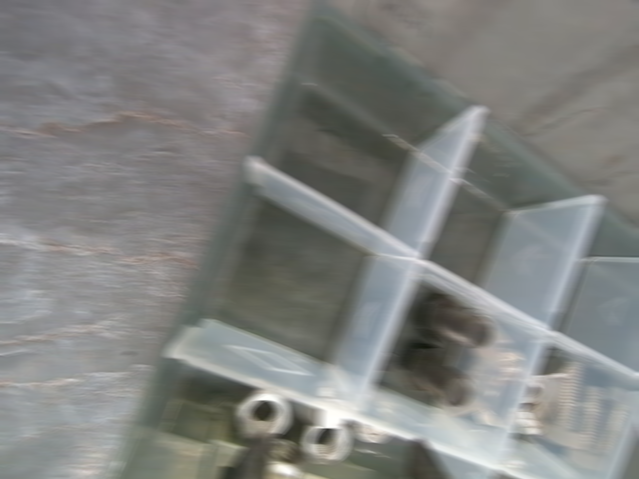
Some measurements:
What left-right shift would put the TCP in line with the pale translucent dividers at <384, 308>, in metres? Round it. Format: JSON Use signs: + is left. {"left_m": -0.02}
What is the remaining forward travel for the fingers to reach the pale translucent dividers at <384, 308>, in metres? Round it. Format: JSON {"result_m": 0.05}
